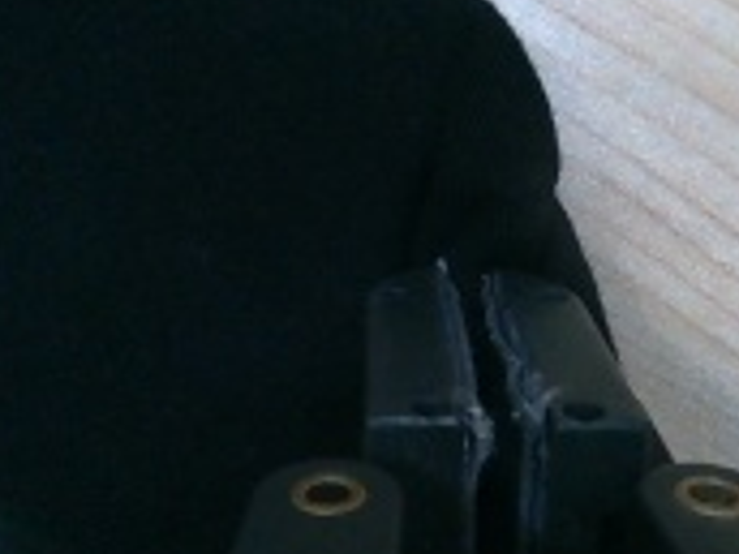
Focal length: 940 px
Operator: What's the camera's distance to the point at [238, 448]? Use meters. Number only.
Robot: 0.095
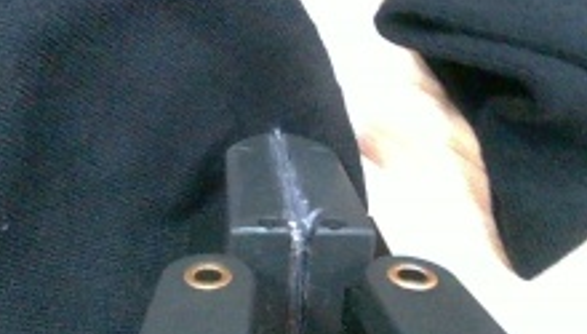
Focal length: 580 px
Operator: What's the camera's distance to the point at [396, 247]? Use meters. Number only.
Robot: 0.115
